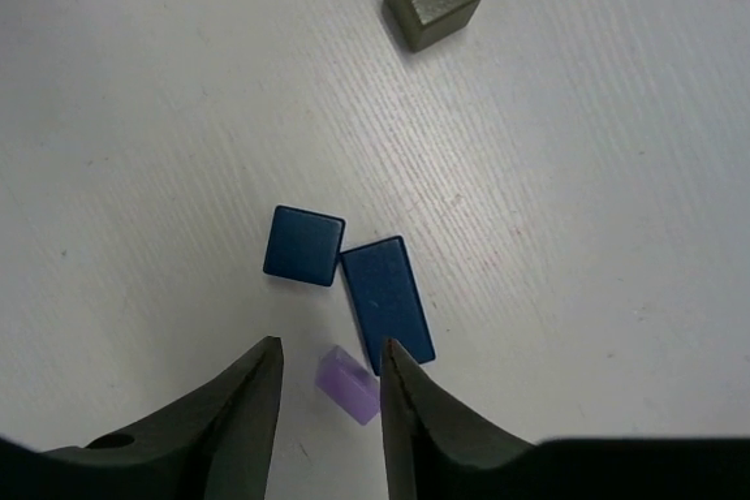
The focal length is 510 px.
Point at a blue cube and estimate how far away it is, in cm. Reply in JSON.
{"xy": [304, 244], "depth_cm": 21.3}
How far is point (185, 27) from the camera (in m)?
0.229
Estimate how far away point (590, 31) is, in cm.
23.0
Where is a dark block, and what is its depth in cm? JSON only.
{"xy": [431, 5], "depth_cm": 20.1}
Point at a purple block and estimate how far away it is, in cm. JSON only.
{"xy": [344, 378], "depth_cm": 21.9}
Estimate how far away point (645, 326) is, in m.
0.247
